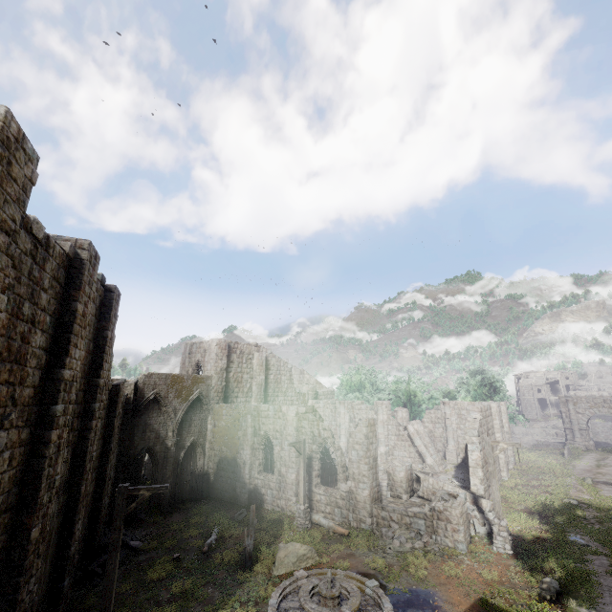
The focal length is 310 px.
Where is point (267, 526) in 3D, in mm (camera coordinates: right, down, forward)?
(-2239, 12741, 17688)

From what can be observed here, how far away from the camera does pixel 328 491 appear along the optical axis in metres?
19.0

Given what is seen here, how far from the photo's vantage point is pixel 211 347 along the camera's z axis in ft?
95.7

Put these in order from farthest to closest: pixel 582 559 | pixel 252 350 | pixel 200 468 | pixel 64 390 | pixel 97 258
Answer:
pixel 252 350 → pixel 200 468 → pixel 582 559 → pixel 97 258 → pixel 64 390

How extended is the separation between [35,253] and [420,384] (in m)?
40.9

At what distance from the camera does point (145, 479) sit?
31516 millimetres

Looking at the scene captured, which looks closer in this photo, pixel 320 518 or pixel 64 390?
pixel 64 390

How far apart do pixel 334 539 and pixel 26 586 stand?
42.2 ft

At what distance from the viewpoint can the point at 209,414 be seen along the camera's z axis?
89.2 feet

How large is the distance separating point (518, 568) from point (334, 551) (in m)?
7.80

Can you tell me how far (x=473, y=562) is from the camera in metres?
13.2

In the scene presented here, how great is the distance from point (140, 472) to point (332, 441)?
13618mm

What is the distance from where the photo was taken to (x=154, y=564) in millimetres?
14586

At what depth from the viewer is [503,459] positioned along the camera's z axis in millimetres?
25031

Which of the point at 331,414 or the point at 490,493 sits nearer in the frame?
the point at 490,493

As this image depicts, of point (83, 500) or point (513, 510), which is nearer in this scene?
point (83, 500)

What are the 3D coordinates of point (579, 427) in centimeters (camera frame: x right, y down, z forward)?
(3268, 1459, 3662)

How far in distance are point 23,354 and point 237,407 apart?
19.8 m

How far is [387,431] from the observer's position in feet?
103

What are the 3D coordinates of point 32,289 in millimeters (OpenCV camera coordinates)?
(-6599, -403, 7371)

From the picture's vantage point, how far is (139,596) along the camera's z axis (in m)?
12.2

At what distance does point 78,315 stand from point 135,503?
248 inches

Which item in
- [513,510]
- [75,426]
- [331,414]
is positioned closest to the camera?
[75,426]
